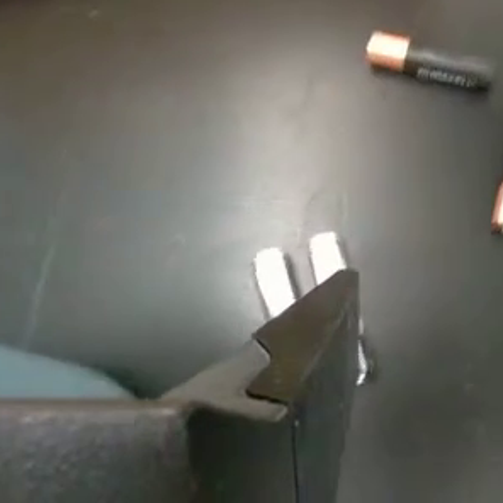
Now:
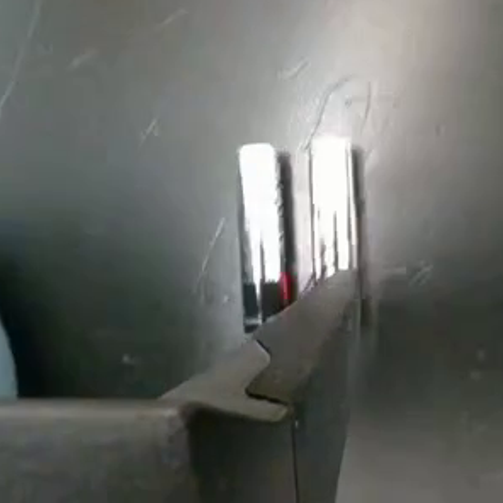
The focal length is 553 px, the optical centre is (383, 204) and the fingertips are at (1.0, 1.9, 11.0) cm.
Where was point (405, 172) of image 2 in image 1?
[378, 248]
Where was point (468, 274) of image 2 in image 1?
[444, 312]
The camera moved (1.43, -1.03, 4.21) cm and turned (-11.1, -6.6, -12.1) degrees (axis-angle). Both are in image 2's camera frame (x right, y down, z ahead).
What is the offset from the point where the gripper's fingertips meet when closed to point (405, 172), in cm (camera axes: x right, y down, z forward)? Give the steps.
In image 1: (378, 248)
Lens distortion: small
Corrected for the turn = (378, 248) rotated by (11.1, 6.6, 12.1) degrees = (444, 146)
Parallax in x = 444 - 405 = 39 px
Pixels from centre = 444 - 383 = 61 px
Depth = (focal length * move right - pixels from centre * move ahead) / parallax = (553 * 1.43 - 61 * 4.21) / 39 = (790.79 - 256.81) / 39 = 533.98 / 39 = 13.7 cm
Right of the camera = (x - centre x) * depth / focal length = (405 - 383) * 13.7 / 553 = 0.5 cm
Down from the camera = (y - centre y) * depth / focal length = (172 - 204) * 13.7 / 553 = -0.8 cm
Offset = (right, down, depth) - fingertips = (0.5, -0.8, 13.7) - (1.0, 1.9, 11.0) = (-0.5, -2.7, 2.7) cm
If I closed now, would that point be between the fingertips? no
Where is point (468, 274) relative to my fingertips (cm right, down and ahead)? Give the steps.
In image 1: (444, 312)
Lens distortion: small
Corrected for the turn = (444, 312) rotated by (11.1, 6.6, 12.1) degrees = (494, 222)
Parallax in y = 222 - 274 = -52 px
Pixels from centre = 222 - 204 = 18 px
Depth = (focal length * move down - pixels from centre * move ahead) / parallax = (553 * (-1.03) - 18 * 4.21) / (-52) = (-569.59 - 75.78) / (-52) = -645.37 / (-52) = 12.4 cm
Right of the camera = (x - centre x) * depth / focal length = (468 - 383) * 12.4 / 553 = 1.9 cm
Down from the camera = (y - centre y) * depth / focal length = (274 - 204) * 12.4 / 553 = 1.6 cm
Offset = (right, down, depth) - fingertips = (1.9, 1.6, 12.4) - (1.0, 1.9, 11.0) = (0.9, -0.3, 1.4) cm
If I closed now, would that point be between the fingertips? maybe
